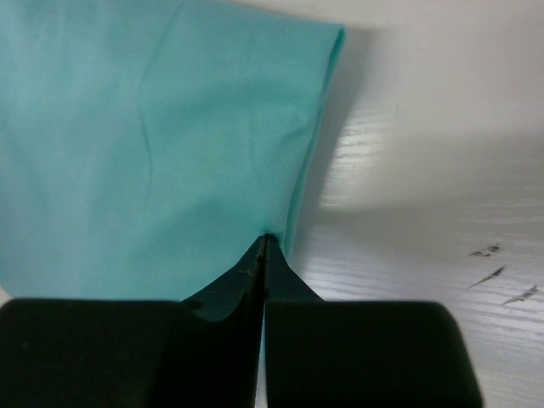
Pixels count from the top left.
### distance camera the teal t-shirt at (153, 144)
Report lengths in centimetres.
About 15.9 cm.

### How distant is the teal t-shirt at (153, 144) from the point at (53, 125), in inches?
2.7 in

